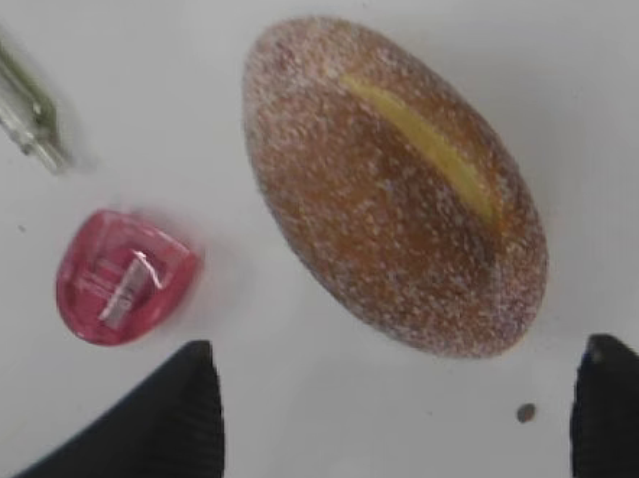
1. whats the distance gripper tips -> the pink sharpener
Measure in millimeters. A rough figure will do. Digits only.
134
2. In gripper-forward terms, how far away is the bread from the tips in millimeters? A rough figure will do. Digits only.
59
